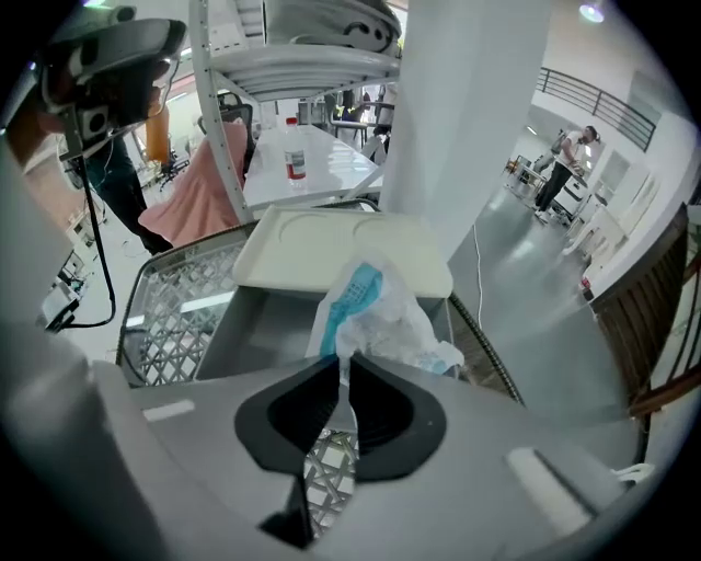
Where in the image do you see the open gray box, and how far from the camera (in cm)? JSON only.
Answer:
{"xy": [263, 330], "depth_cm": 21.1}

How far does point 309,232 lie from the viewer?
22.1 cm

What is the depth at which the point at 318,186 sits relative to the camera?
54.4 centimetres

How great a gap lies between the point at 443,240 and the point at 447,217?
97 mm

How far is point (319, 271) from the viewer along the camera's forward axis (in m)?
0.187

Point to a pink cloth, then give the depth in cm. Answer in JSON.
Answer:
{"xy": [203, 192], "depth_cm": 63.5}

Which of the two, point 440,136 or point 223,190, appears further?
point 223,190

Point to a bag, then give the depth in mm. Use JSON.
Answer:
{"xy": [372, 318], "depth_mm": 115}

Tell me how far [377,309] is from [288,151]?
564 millimetres

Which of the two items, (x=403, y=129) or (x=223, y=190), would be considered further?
(x=223, y=190)

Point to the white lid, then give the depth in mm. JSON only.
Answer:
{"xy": [330, 247], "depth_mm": 208}

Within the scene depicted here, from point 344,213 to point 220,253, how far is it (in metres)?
0.277

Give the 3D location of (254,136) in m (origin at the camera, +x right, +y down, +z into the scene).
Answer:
(-1.127, -1.700, 1.468)

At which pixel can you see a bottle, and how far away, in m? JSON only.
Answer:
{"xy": [292, 162], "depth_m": 0.460}

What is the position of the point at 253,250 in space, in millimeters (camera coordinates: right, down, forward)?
(-120, -34, 191)

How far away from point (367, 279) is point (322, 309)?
0.039m

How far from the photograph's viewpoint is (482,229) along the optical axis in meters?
1.060

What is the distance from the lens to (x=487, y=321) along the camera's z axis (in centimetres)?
61.6

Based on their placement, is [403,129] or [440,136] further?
[403,129]

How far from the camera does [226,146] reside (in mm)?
291

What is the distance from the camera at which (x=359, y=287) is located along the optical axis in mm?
115

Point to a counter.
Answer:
(164, 318)

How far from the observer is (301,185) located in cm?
54.2
